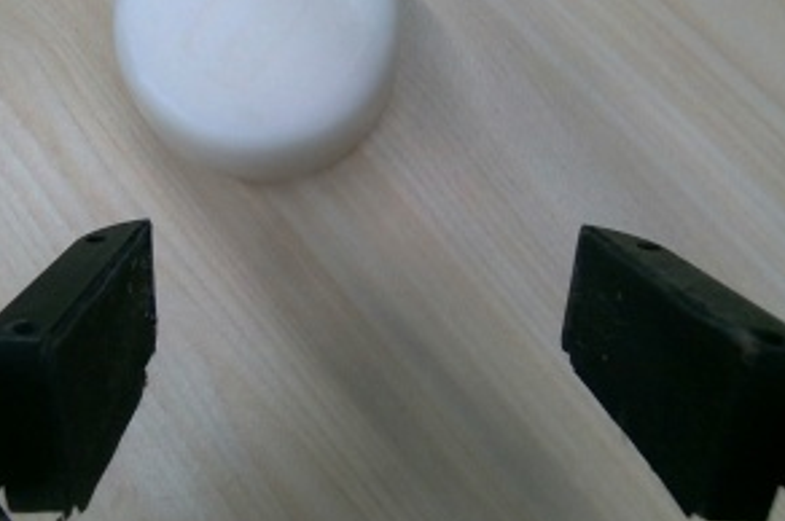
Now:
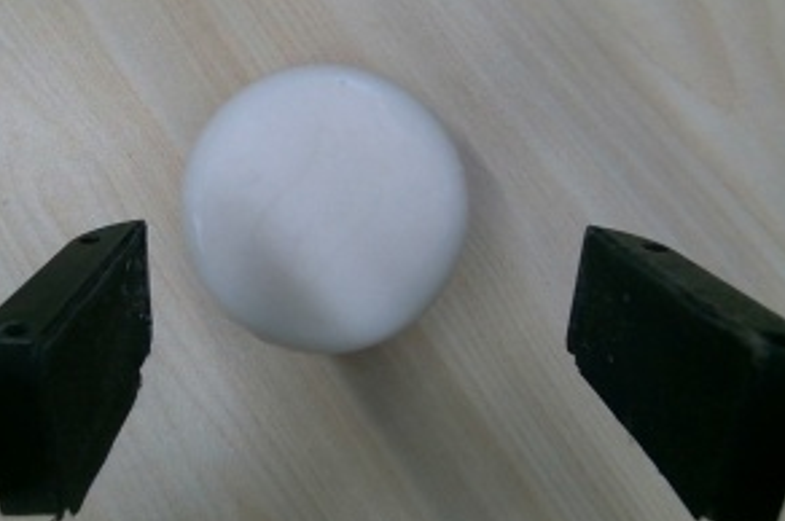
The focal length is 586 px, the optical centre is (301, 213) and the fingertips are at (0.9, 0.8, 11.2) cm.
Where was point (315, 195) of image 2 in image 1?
out of view
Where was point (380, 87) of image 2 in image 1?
out of view
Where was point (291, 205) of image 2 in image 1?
[223, 10]
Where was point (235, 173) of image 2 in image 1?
out of view
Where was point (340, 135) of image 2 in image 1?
out of view
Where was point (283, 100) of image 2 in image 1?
out of view
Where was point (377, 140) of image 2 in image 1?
out of view
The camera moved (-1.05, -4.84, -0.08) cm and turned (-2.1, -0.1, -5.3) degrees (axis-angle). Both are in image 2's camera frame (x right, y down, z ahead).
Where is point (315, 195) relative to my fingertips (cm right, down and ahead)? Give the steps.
In image 1: out of view, so can't triangulate
Depth ~ 12.5 cm
Right of the camera = (x - centre x) * depth / focal length = (315 - 301) * 12.5 / 586 = 0.3 cm
Down from the camera = (y - centre y) * depth / focal length = (195 - 213) * 12.5 / 586 = -0.4 cm
From the fingertips = (right, down, depth) - fingertips = (0.3, -0.4, 12.5) - (0.9, 0.8, 11.2) = (-0.6, -1.2, 1.3) cm
If I closed now, would that point be between the fingertips? no
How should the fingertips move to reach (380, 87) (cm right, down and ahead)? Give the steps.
In image 1: out of view, so can't triangulate
Depth ~ 12.8 cm
Right of the camera = (x - centre x) * depth / focal length = (380 - 301) * 12.8 / 586 = 1.7 cm
Down from the camera = (y - centre y) * depth / focal length = (87 - 213) * 12.8 / 586 = -2.8 cm
From the fingertips = (right, down, depth) - fingertips = (1.7, -2.8, 12.8) - (0.9, 0.8, 11.2) = (0.8, -3.6, 1.6) cm
If I closed now, would that point be between the fingertips? no
